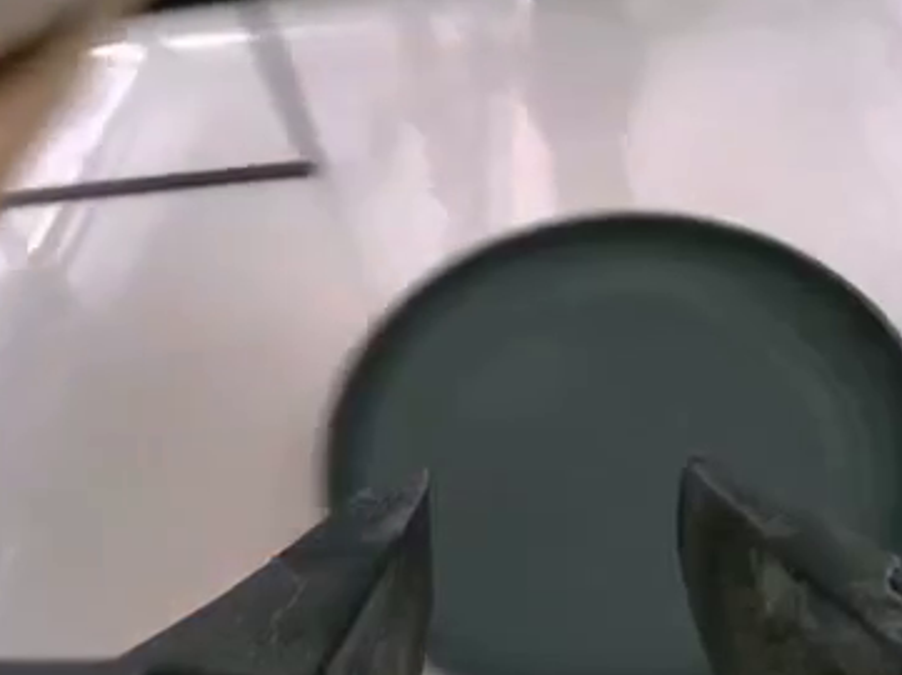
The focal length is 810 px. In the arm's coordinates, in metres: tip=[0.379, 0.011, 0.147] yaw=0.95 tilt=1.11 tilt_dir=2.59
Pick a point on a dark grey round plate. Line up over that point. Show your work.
Dark grey round plate: at (633, 343)
Going straight down, the gripper lands: below the image
Offset right in the image ≈ 0.022 m
Offset up in the image ≈ 0.153 m
Image right, in the arm's axes = (cos(yaw), sin(yaw)) = (cos(0.95), sin(0.95)) = (0.582, 0.813)
Image up, in the arm's axes = (-sin(yaw), cos(yaw)) = (-0.813, 0.582)
Move = offset right × image right + offset up × image up = 0.022 × (0.582, 0.813) + 0.153 × (-0.813, 0.582) = (-0.112, 0.107) m
New position = tip + move = (0.379, 0.011) + (-0.112, 0.107) = (0.267, 0.118) m
Distance to move = √((-0.112)² + 0.107²) = 0.155 m
Lined up to begin with (within 0.02 m)? 0.155 ≥ 0.02, so no
